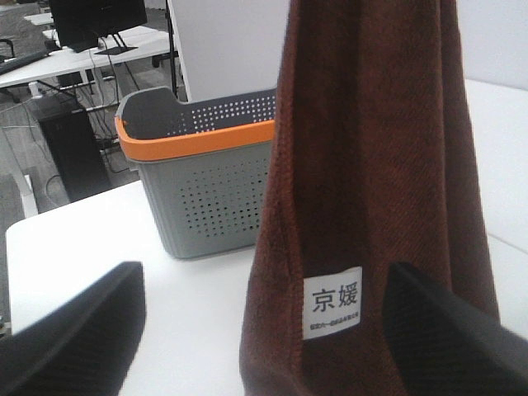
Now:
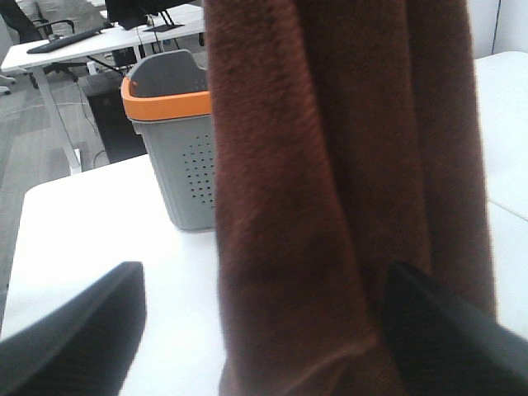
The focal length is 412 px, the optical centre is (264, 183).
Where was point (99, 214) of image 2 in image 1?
[89, 248]
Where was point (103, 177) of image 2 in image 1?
[86, 210]
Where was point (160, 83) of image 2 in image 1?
[145, 121]
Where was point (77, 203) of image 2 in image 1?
[63, 238]
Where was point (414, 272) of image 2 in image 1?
on the gripper
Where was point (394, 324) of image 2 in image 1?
on the gripper
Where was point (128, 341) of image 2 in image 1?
on the gripper
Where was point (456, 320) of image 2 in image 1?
on the gripper
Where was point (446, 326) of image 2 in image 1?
on the gripper
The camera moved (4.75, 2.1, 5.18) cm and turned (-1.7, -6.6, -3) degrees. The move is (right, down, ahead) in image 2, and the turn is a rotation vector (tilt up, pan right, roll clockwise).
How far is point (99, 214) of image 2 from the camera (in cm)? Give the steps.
Match in image 1: (89, 248)
Lens distortion: small
With the camera's turn undone = (89, 248) rotated by (1.7, 6.6, 3) degrees = (141, 226)
Disparity in x = 141 − 99 = 42 px
Pixels from centre = 141 − 264 = -123 px
Depth = (focal length × move right − pixels from centre × move ahead) ÷ disparity = (412 × 4.75 − (-123) × 5.18) ÷ 42 = (1957 − (-637.14)) ÷ 42 = 2594.14 ÷ 42 = 61.8 cm
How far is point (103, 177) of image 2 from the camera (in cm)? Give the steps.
Match in image 1: (86, 210)
Lens distortion: small
With the camera's turn undone = (86, 210) rotated by (1.7, 6.6, 3) degrees = (139, 189)
Disparity in x = 139 − 103 = 36 px
Pixels from centre = 139 − 264 = -125 px
Depth = (focal length × move right − pixels from centre × move ahead) ÷ disparity = (412 × 4.75 − (-125) × 5.18) ÷ 36 = (1957 − (-647.5)) ÷ 36 = 2604.5 ÷ 36 = 72.3 cm
